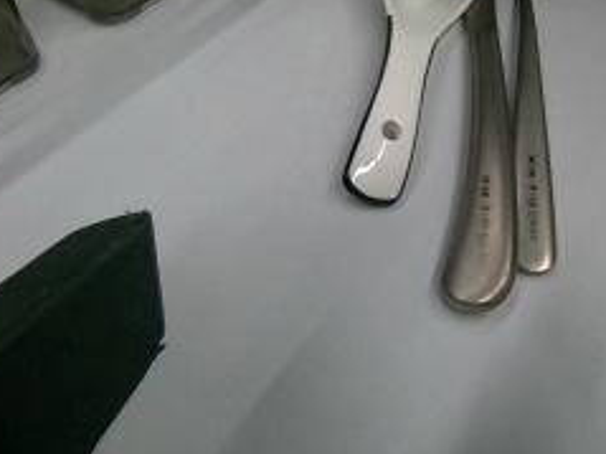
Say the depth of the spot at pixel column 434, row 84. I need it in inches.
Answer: 7.1
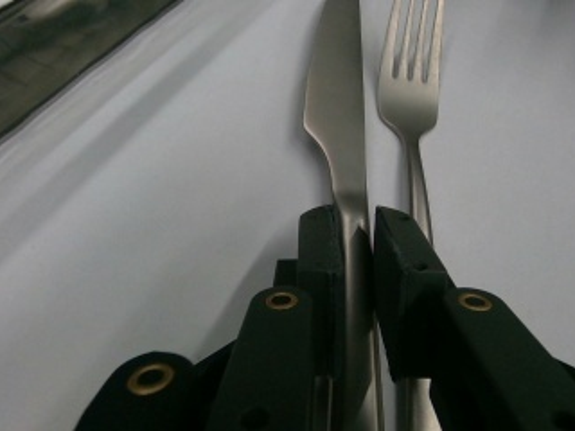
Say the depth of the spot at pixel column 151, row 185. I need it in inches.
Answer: 4.9
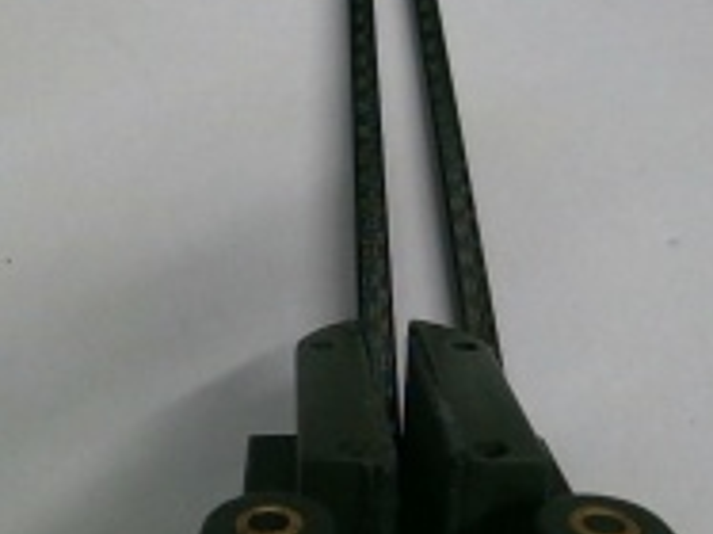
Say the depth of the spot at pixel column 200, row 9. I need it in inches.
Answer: 6.0
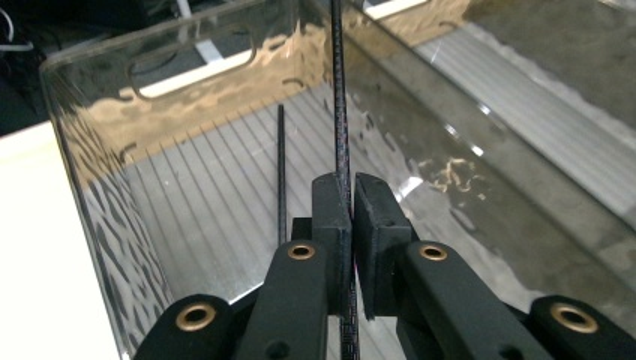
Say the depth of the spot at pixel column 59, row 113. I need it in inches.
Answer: 6.1
